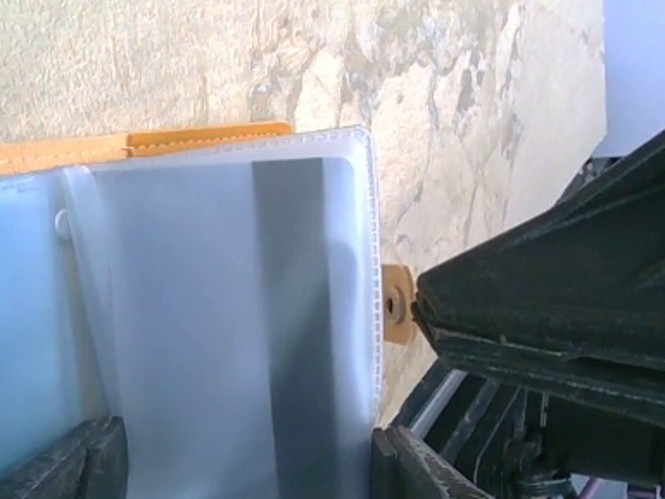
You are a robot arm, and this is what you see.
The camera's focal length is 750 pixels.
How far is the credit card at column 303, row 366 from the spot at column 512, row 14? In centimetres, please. Around 29.0 cm.
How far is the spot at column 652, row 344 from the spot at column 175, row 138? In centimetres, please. Around 10.8 cm.
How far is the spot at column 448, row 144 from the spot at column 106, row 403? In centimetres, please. Around 20.9 cm.
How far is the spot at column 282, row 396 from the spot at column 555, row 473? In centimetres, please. Around 30.3 cm.
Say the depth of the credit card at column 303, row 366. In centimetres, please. I'd estimate 13.5 cm.
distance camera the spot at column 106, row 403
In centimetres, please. Around 13.9 cm.
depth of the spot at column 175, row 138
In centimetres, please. I'd estimate 17.1 cm.
